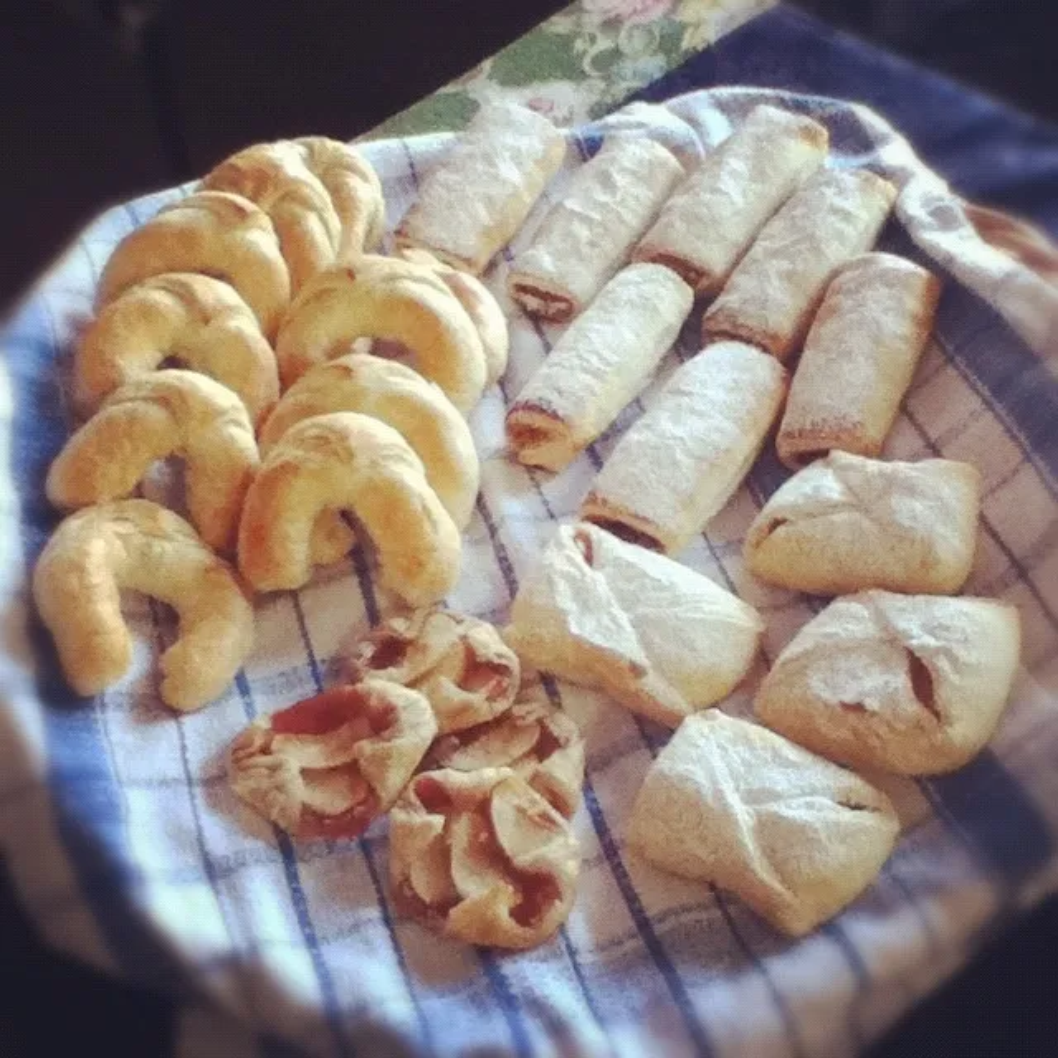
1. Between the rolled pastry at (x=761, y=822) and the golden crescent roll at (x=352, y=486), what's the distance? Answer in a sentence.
The 3D distance between the rolled pastry at (x=761, y=822) and the golden crescent roll at (x=352, y=486) comes to 18.1 cm.
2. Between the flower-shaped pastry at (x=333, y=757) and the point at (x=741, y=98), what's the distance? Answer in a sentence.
The 3D distance between the flower-shaped pastry at (x=333, y=757) and the point at (x=741, y=98) comes to 41.5 cm.
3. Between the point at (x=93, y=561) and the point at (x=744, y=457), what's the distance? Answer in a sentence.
The 3D distance between the point at (x=93, y=561) and the point at (x=744, y=457) comes to 24.6 cm.
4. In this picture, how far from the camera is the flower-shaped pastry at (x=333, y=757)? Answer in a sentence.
In camera coordinates, the flower-shaped pastry at (x=333, y=757) has a depth of 70.9 cm.
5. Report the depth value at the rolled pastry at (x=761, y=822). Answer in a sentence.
The estimated depth of the rolled pastry at (x=761, y=822) from the camera is 68.5 cm.
